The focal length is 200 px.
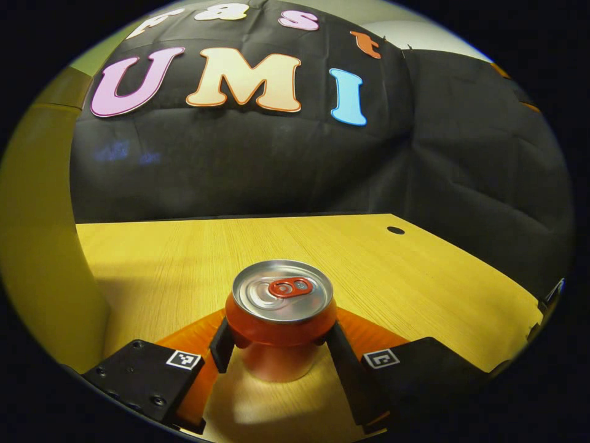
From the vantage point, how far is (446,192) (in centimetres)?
63.7

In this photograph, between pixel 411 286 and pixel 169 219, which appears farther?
pixel 169 219

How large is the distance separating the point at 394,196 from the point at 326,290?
2.764 ft

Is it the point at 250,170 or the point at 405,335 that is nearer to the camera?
the point at 405,335

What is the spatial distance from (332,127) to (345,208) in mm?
348

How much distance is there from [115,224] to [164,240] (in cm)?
21.0

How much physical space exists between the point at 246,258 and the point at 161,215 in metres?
0.360

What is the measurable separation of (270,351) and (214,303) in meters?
0.149

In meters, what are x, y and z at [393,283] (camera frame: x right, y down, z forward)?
(0.159, 0.110, 0.268)

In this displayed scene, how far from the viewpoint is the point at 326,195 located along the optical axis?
2.194 feet

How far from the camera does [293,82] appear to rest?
45.8cm

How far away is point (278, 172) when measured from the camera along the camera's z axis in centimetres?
56.1

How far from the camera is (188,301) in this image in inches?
7.49

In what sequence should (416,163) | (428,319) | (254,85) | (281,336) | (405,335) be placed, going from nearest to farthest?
(281,336) → (405,335) → (428,319) → (254,85) → (416,163)

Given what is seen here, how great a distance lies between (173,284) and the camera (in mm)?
212

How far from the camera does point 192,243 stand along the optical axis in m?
0.321

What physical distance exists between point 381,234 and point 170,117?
25.75 inches

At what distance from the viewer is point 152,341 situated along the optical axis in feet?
0.384

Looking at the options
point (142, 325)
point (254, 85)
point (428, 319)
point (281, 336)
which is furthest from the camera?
point (254, 85)

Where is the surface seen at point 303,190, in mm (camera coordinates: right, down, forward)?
(28, -114, 623)

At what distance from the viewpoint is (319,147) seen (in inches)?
22.44

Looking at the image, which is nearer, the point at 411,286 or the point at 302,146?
the point at 411,286

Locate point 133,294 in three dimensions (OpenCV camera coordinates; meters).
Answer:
(-0.209, 0.108, 0.169)
